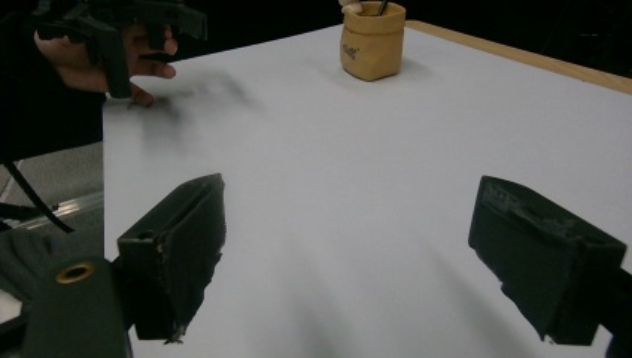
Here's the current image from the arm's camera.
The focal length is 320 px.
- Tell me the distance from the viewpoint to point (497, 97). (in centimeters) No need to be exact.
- approx. 35 centimeters
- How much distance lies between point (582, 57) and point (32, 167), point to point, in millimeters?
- approx. 2524 millimeters
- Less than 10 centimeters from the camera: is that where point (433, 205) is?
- no
